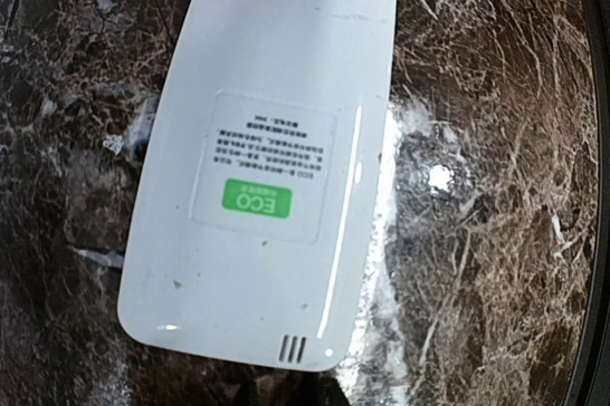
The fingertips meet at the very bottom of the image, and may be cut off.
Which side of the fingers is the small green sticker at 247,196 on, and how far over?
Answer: 1.0 centimeters left
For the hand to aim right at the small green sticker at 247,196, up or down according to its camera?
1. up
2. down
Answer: 1
